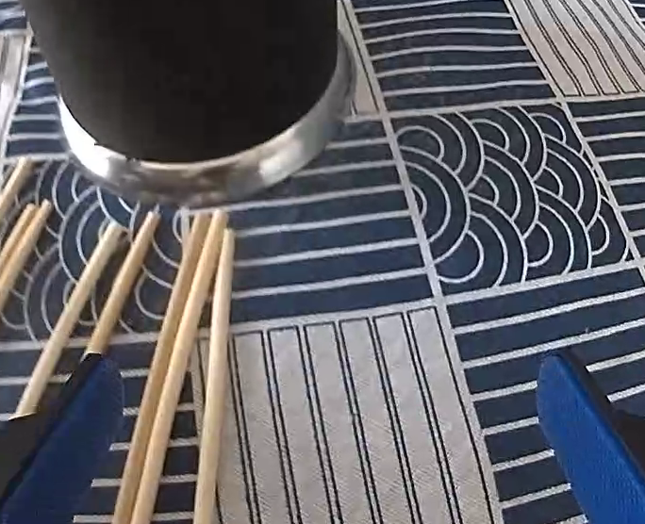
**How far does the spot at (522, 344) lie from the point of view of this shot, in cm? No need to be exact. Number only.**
17

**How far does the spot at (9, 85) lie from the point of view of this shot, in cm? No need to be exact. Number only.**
22

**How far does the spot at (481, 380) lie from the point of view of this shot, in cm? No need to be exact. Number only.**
16

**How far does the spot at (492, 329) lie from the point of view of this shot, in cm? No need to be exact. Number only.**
17

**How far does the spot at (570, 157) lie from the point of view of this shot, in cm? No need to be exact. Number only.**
20

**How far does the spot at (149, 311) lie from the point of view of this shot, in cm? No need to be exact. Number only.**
17

